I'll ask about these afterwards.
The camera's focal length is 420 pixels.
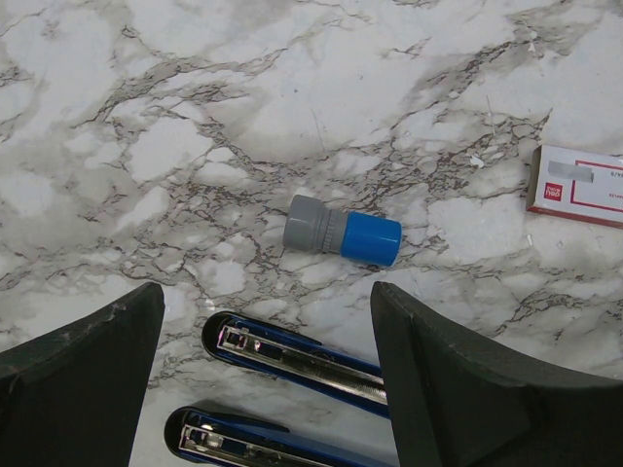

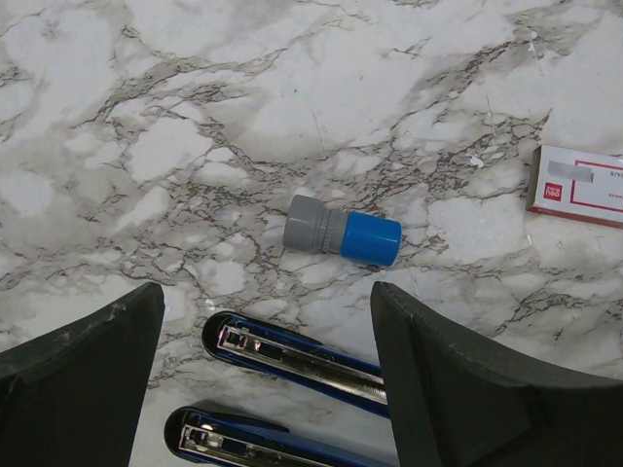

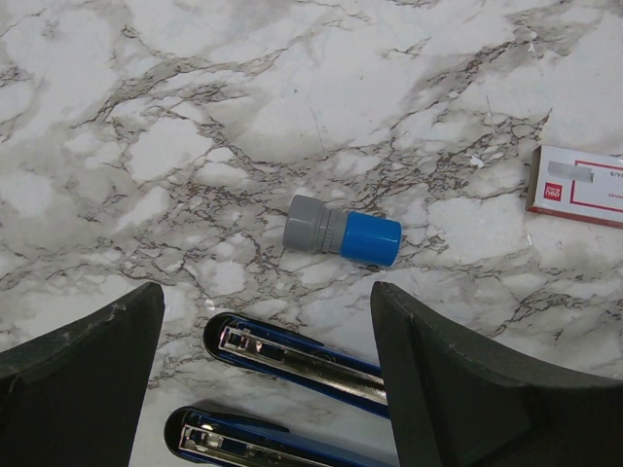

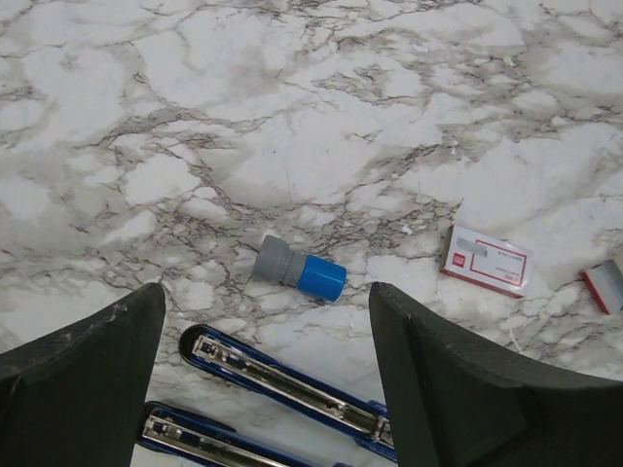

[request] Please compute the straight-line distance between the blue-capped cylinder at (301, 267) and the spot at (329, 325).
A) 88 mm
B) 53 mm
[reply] B
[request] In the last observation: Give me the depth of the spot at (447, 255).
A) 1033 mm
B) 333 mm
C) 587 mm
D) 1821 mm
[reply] B
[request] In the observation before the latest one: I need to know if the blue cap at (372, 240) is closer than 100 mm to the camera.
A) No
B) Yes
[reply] A
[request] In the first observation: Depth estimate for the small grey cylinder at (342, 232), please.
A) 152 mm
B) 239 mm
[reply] B
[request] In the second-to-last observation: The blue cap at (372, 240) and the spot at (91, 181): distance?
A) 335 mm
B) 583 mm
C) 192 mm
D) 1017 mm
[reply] C
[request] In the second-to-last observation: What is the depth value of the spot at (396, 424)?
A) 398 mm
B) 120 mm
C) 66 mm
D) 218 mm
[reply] B
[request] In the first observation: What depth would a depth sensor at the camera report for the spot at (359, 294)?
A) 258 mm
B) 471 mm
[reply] A
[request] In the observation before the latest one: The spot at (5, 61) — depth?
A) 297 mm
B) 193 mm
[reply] A
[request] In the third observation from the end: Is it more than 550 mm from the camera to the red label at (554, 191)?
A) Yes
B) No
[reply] B
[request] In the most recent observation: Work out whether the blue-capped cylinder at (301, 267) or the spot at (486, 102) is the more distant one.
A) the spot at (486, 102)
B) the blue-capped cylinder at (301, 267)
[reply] A
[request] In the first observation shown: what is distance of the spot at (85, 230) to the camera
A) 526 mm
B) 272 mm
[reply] B
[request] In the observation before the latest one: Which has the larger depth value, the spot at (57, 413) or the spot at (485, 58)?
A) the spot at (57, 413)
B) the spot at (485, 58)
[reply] B
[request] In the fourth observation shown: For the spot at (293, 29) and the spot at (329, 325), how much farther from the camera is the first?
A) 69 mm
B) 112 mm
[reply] A
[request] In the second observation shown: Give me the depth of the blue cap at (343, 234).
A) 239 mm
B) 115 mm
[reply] A
